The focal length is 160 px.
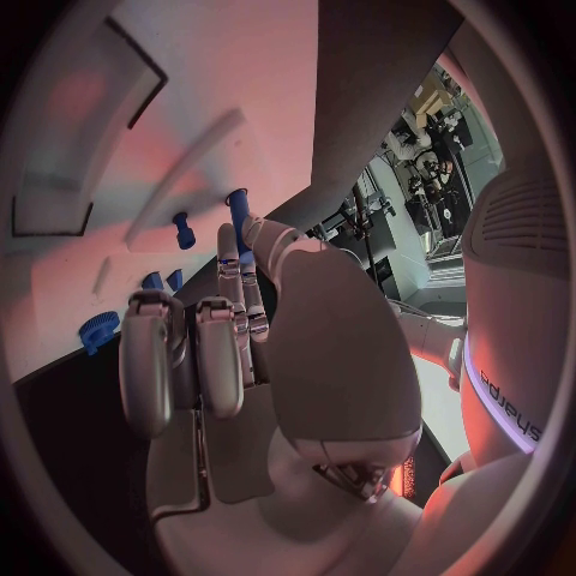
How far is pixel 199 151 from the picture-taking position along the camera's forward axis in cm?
7.1

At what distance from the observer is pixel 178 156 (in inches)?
2.59

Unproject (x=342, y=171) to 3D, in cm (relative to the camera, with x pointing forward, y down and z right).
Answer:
(24.5, -16.4, 10.3)

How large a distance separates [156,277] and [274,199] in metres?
0.16

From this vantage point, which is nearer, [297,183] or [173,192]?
[173,192]

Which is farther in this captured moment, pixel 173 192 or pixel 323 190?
pixel 323 190

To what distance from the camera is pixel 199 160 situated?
74 mm

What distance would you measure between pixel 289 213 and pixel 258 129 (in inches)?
8.69

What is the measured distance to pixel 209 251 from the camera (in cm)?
20.6

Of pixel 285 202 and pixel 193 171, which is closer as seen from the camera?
pixel 193 171

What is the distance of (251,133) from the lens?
0.08m

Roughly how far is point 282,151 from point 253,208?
0.227ft

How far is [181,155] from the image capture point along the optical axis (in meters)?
0.07

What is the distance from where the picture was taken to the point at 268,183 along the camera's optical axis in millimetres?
150

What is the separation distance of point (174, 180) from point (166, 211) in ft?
0.08

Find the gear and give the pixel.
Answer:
[100,328]

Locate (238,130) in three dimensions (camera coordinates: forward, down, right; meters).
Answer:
(0.074, -0.073, -0.026)

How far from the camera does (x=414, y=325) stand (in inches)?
13.48
